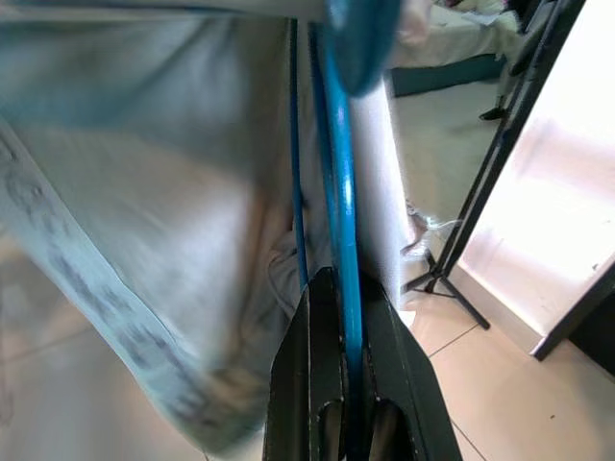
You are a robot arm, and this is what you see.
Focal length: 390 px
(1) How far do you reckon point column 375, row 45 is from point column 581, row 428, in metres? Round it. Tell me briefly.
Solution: approx 1.14 m
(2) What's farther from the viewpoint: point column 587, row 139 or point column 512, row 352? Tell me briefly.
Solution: Point column 512, row 352 is further.
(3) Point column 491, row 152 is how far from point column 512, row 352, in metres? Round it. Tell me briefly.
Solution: They're about 0.54 m apart.
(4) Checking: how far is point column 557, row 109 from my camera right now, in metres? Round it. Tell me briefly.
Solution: 0.82 m.
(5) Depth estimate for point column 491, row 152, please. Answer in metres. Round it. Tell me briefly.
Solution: The camera is 0.88 m from point column 491, row 152.
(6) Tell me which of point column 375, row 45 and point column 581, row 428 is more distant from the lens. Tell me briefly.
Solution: Point column 581, row 428, it's more distant.
